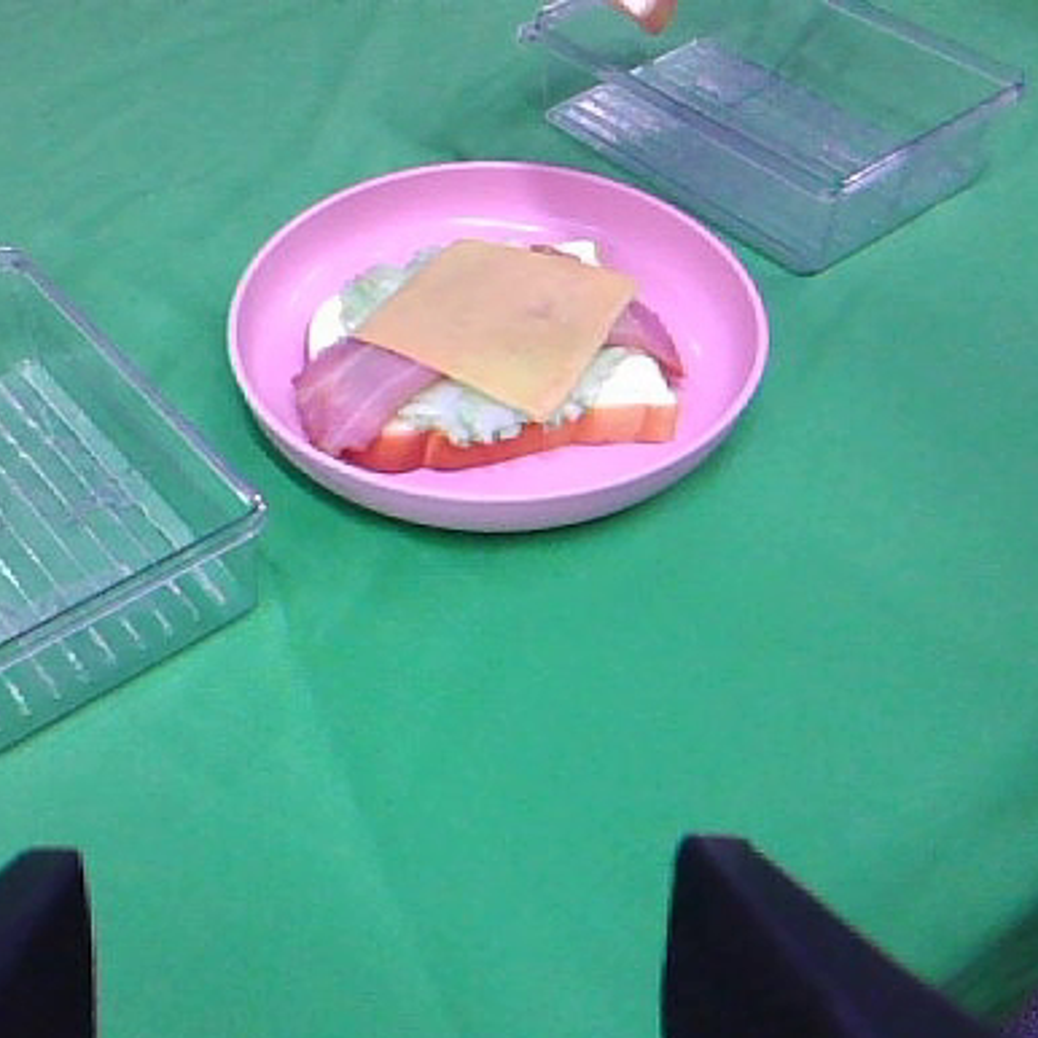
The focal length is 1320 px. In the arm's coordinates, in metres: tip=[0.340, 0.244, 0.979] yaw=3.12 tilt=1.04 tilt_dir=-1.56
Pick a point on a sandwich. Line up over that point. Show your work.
Sandwich: at (463, 356)
Spot straight below the gripper: below the picture
Offset right in the picture ≈ 0.029 m
Offset up in the picture ≈ 0.335 m
Picture right, in the arm's axes = (cos(yaw), sin(yaw)) = (cos(3.12), sin(3.12)) = (-1.000, 0.022)
Picture up, in the arm's axes = (-sin(yaw), cos(yaw)) = (-0.022, -1.000)
Move = offset right · picture right + offset up · picture up = 0.029 · (-1.000, 0.022) + 0.335 · (-0.022, -1.000) = (-0.036, -0.334) m
Target = tip + move = (0.340, 0.244) + (-0.036, -0.334) = (0.304, -0.090) m
Distance to move = √((-0.036)² + (-0.334)²) = 0.336 m
Lined up before moving (within 0.02 m)? 0.336 ≥ 0.02, so no
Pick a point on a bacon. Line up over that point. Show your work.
Bacon: at (356, 383)
Spot straight below the gripper: below the picture
Offset right in the picture ≈ -0.012 m
Offset up in the picture ≈ 0.327 m
Picture right, in the arm's axes = (cos(yaw), sin(yaw)) = (cos(3.12), sin(3.12)) = (-1.000, 0.022)
Picture up, in the arm's axes = (-sin(yaw), cos(yaw)) = (-0.022, -1.000)
Move = offset right · picture right + offset up · picture up = -0.012 · (-1.000, 0.022) + 0.327 · (-0.022, -1.000) = (0.005, -0.327) m
Target = tip + move = (0.340, 0.244) + (0.005, -0.327) = (0.345, -0.083) m
Distance to move = √(0.005² + (-0.327)²) = 0.327 m
Lined up before moving (within 0.02 m)? 0.327 ≥ 0.02, so no
